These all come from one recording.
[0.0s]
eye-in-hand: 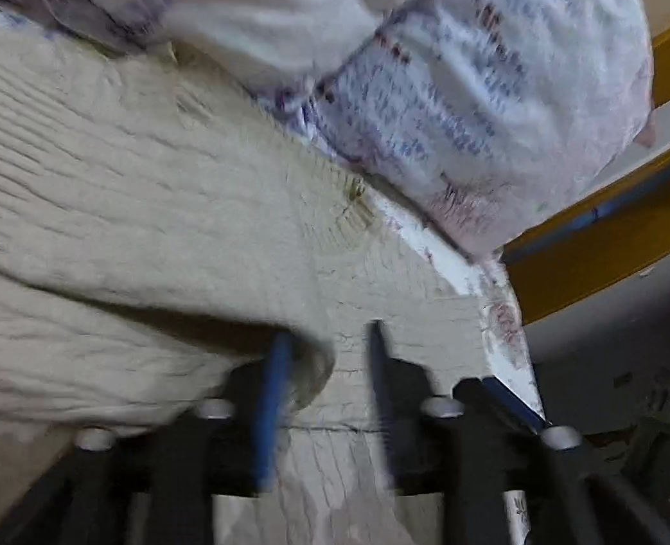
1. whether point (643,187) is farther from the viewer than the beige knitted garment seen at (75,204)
Yes
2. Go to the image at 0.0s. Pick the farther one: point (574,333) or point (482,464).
Point (574,333)
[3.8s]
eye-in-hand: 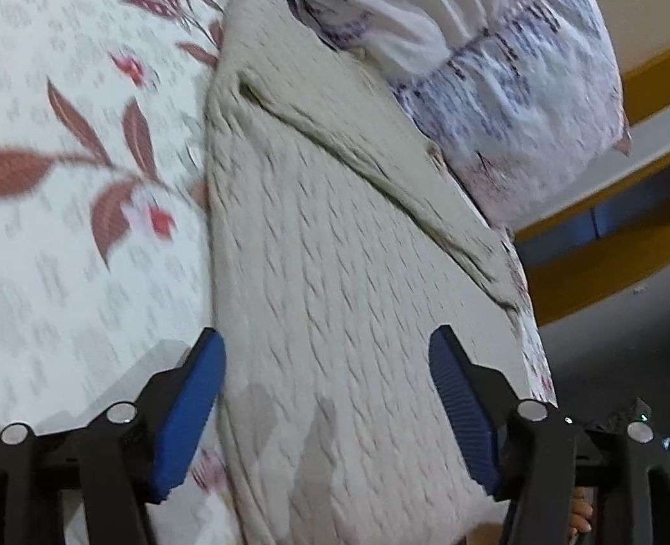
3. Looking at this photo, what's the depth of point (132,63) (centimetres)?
About 14.0 centimeters
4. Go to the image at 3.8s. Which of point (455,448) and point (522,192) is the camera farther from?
Point (522,192)
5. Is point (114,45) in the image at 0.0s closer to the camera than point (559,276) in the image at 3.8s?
Yes
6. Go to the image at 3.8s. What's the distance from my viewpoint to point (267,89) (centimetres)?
About 20.9 centimeters
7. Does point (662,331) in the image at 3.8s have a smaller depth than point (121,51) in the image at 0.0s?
No
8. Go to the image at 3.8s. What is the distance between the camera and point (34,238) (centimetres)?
About 8.7 centimeters
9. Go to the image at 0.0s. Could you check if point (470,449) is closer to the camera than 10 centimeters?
Yes
